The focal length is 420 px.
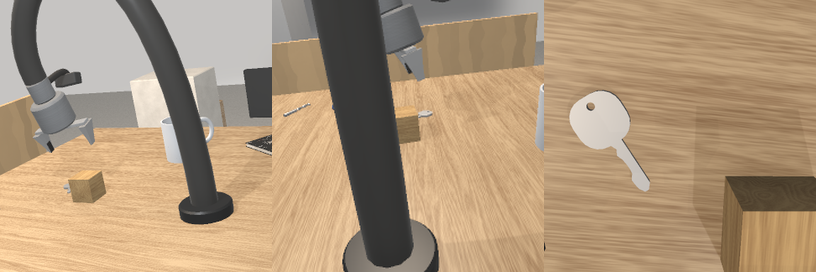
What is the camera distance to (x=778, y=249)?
0.176 metres

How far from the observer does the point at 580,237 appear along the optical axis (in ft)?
0.725

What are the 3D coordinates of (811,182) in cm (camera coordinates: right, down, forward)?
(6.7, 2.4, 20.9)

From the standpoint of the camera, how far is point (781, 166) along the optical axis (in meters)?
0.218

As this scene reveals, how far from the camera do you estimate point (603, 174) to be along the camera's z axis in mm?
214

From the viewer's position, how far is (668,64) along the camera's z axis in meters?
0.204

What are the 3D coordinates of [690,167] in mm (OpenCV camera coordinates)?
(6, 16, 216)

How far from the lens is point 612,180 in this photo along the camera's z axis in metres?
0.215

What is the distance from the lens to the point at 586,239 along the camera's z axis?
8.71 inches

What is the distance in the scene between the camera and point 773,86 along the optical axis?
20.9 cm

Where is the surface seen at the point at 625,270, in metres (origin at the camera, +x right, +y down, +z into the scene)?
(-0.029, 0.072, 0.226)

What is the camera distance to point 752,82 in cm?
20.8
